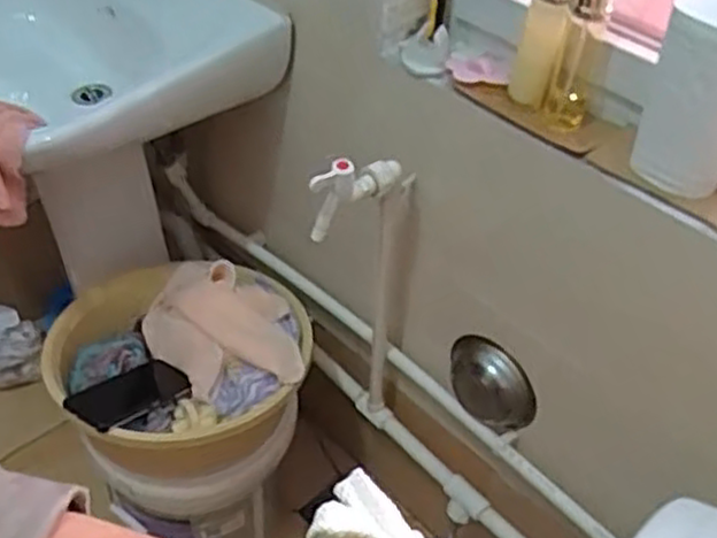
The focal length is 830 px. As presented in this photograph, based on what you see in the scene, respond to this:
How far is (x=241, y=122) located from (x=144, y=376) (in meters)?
0.443

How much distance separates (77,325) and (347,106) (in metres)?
0.527

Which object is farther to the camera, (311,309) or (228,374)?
(311,309)

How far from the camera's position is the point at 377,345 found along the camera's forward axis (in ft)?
4.051

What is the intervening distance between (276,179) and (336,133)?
0.142m

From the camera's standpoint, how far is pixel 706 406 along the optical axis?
116.9 cm

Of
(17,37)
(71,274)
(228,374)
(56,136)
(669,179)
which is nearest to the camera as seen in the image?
(669,179)

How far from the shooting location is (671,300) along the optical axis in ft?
3.899

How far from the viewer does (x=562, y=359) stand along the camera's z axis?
128.9 centimetres

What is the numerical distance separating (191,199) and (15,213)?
0.458m

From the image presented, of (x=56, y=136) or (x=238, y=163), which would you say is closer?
(x=56, y=136)

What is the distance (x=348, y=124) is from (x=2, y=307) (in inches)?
29.08

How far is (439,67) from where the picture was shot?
0.968 meters

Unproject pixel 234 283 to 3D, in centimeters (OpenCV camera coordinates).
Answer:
(-17.5, 2.0, 117.0)

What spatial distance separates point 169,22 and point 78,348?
50.1 cm

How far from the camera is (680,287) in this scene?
117.9 centimetres

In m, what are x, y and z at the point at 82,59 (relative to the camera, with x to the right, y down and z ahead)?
(-0.427, -0.324, 1.270)

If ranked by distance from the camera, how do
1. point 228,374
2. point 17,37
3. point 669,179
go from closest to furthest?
point 669,179 < point 228,374 < point 17,37

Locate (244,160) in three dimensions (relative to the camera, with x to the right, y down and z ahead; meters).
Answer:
(-0.191, -0.181, 1.377)

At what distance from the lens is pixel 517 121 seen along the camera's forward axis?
925mm

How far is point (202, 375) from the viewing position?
1.104m

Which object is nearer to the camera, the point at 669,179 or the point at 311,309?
the point at 669,179

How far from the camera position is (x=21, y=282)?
1544 mm
